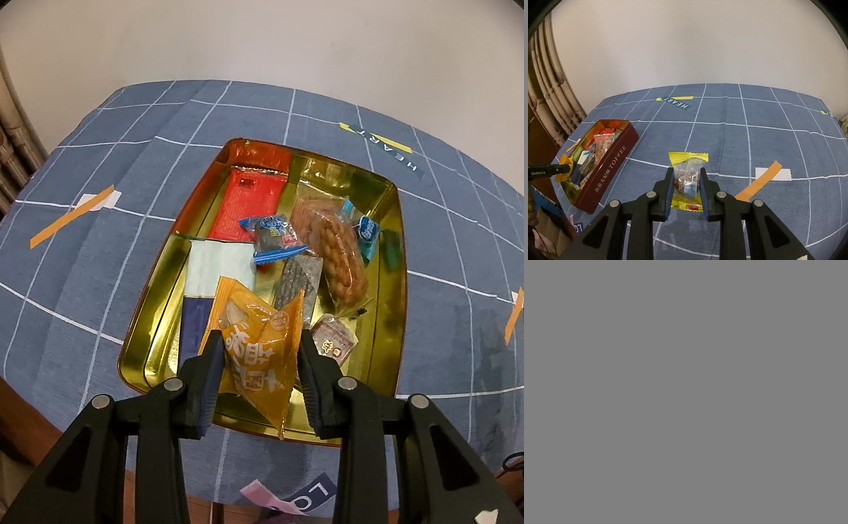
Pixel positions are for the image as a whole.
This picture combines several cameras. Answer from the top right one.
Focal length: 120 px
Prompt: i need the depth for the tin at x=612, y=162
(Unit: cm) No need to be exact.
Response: around 22 cm

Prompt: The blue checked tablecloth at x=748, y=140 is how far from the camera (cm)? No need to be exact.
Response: around 22 cm

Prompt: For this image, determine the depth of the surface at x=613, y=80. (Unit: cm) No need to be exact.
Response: around 54 cm

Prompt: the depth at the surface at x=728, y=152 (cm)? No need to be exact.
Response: around 22 cm

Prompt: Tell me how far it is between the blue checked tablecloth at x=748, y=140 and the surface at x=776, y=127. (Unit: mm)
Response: around 89 mm

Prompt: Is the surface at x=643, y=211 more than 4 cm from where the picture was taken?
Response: yep

